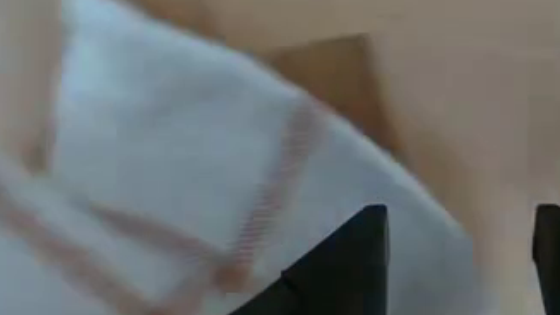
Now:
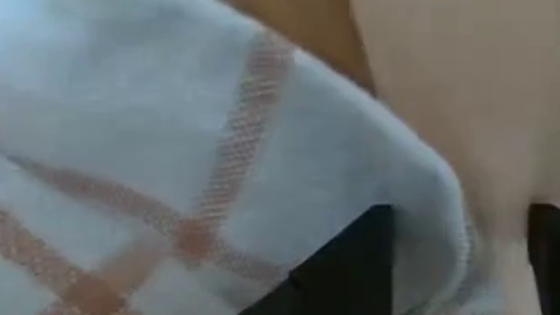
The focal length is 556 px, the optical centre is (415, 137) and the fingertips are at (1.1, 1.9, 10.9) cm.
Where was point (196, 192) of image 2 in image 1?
[232, 231]
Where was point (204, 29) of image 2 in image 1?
[248, 93]
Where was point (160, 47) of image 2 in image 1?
[209, 107]
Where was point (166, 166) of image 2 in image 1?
[209, 209]
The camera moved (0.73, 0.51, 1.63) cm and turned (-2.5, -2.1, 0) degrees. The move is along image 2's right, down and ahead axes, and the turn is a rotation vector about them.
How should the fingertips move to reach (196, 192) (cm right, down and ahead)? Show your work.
In image 1: (232, 231)
Lens distortion: small
Without the rotation = (232, 231) rotated by (2.5, 2.1, 0) degrees = (255, 205)
Parallax in x = 255 - 196 = 59 px
Pixels from centre = 255 - 415 = -160 px
Depth = (focal length * move right - pixels from centre * move ahead) / parallax = (556 * 0.73 - (-160) * 1.63) / 59 = (405.88 - (-260.8)) / 59 = 666.68 / 59 = 11.3 cm
Right of the camera = (x - centre x) * depth / focal length = (196 - 415) * 11.3 / 556 = -4.5 cm
Down from the camera = (y - centre y) * depth / focal length = (192 - 137) * 11.3 / 556 = 1.1 cm
From the fingertips = (right, down, depth) - fingertips = (-4.5, 1.1, 11.3) - (1.1, 1.9, 10.9) = (-5.6, -0.8, 0.4) cm
Between the fingers? no
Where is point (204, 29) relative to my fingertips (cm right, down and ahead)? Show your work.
In image 1: (248, 93)
Lens distortion: small
Without the rotation = (248, 93) rotated by (2.5, 2.1, 0) degrees = (269, 69)
Parallax in x = 269 - 204 = 65 px
Pixels from centre = 269 - 415 = -146 px
Depth = (focal length * move right - pixels from centre * move ahead) / parallax = (556 * 0.73 - (-146) * 1.63) / 65 = (405.88 - (-237.98)) / 65 = 643.86 / 65 = 9.9 cm
Right of the camera = (x - centre x) * depth / focal length = (204 - 415) * 9.9 / 556 = -3.8 cm
Down from the camera = (y - centre y) * depth / focal length = (29 - 137) * 9.9 / 556 = -1.9 cm
From the fingertips = (right, down, depth) - fingertips = (-3.8, -1.9, 9.9) - (1.1, 1.9, 10.9) = (-4.9, -3.8, -1.0) cm
Between the fingers? no
